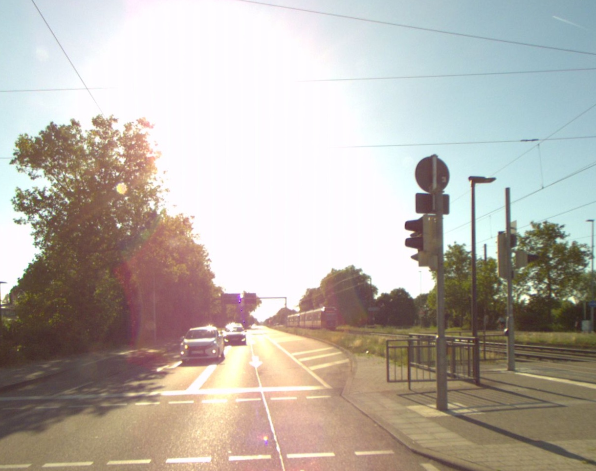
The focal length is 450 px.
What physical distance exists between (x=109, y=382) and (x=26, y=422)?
5616 mm

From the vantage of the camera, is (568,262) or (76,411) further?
(568,262)

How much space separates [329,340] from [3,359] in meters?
18.8

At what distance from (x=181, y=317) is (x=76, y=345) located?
33.0m

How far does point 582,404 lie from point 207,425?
249 inches

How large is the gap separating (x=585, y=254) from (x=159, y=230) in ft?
140

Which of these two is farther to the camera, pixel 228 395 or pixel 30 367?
pixel 30 367

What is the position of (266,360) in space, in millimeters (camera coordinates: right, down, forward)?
(-1421, 5267, 18255)

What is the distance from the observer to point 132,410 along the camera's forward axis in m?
8.22

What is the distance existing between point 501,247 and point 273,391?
677cm

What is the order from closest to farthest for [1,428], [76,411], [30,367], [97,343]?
[1,428]
[76,411]
[30,367]
[97,343]

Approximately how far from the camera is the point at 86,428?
22.2ft

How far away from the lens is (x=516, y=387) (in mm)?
9465

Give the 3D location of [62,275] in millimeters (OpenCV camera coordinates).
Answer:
(-12267, 1954, 21862)

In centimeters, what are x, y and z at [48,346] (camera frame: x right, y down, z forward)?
(-1120, 478, 1814)

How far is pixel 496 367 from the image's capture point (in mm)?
12687

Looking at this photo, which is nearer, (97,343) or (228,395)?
(228,395)

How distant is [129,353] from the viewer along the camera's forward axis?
22365mm

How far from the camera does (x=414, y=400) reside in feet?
27.6

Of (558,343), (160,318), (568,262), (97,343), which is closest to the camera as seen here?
(558,343)

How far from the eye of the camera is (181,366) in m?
17.1

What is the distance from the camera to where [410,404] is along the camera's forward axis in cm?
807

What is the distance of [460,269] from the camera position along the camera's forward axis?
71857mm
